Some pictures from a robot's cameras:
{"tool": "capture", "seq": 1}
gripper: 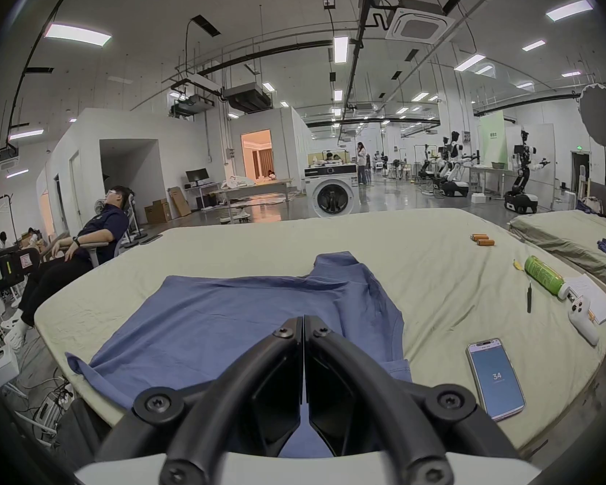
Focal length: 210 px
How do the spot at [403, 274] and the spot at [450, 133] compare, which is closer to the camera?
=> The spot at [403, 274].
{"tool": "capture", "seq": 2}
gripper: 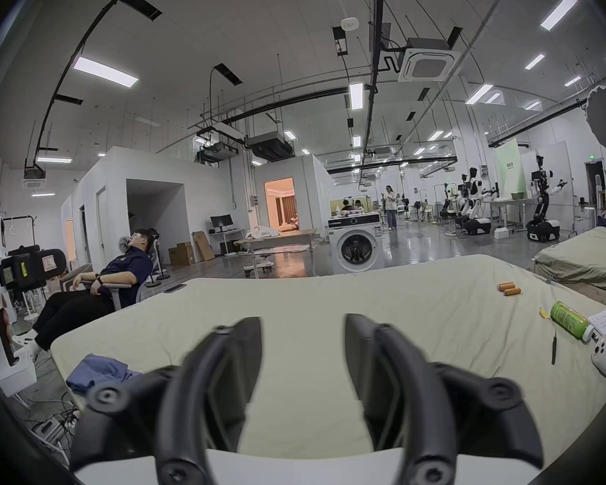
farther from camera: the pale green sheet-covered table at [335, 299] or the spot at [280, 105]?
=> The spot at [280, 105].
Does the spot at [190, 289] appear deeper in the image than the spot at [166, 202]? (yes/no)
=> No.
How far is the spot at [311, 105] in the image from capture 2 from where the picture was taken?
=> 6.97 m.
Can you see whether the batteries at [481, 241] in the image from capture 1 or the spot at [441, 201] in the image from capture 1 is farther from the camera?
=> The spot at [441, 201] in the image from capture 1.
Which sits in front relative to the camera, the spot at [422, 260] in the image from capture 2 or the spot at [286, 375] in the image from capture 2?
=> The spot at [286, 375] in the image from capture 2.
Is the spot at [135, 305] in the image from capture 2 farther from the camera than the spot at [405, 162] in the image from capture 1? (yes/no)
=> No.
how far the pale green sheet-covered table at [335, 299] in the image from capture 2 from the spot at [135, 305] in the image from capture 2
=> 1.07 m.
